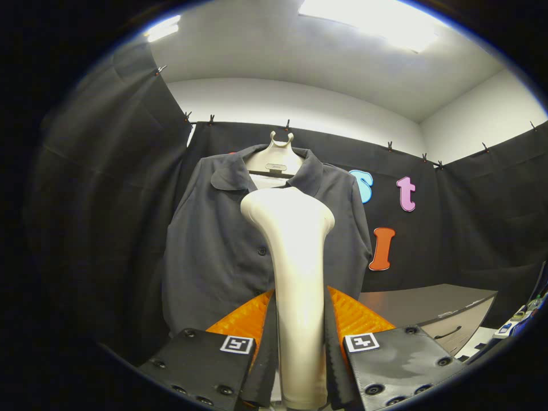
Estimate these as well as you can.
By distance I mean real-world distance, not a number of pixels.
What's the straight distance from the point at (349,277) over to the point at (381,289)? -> It comes to 1003 mm.
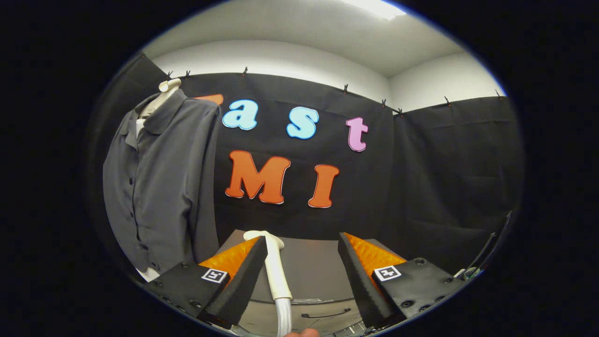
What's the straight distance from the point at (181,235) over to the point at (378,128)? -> It comes to 1439 mm.
